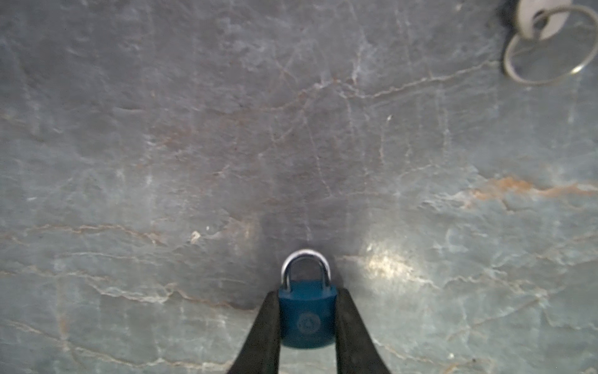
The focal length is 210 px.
Verify: width of the small blue padlock > 0.04 metres? Answer: No.
Camera-to-small blue padlock range? Answer: About 0.086 metres.
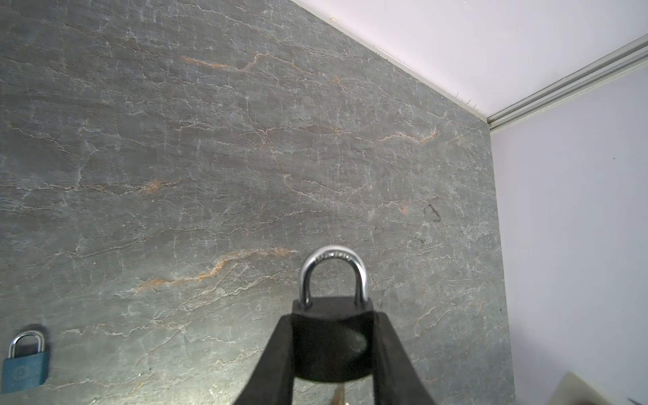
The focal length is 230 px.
Verify: width of the black padlock @ <331, 321> > 0.02 metres? Answer: Yes.
Camera-to-black padlock @ <331, 321> range? Answer: About 0.083 metres.
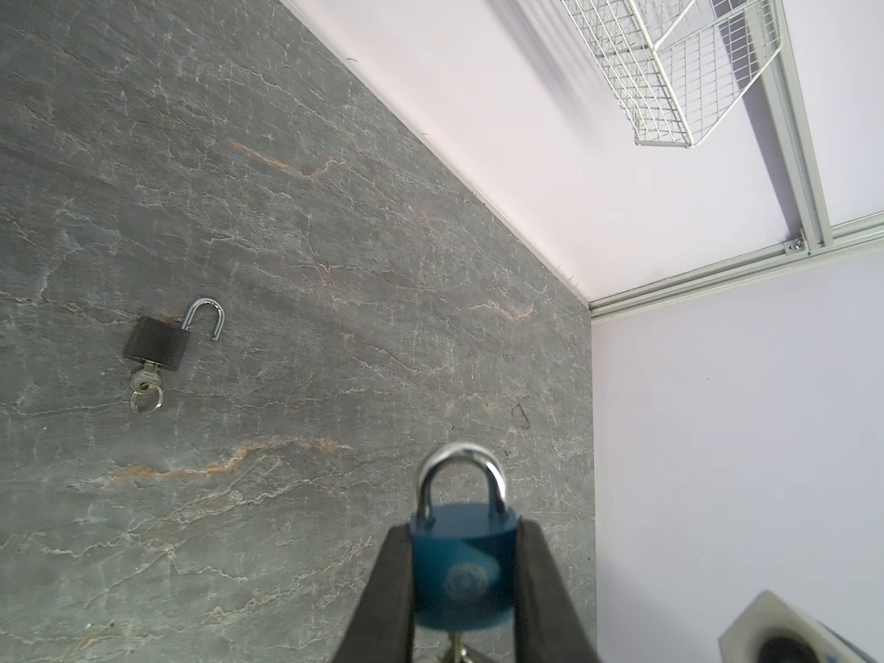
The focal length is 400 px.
Verify: width of the blue padlock > 0.05 metres? Answer: No.
Camera-to-blue padlock range? Answer: About 0.086 metres.
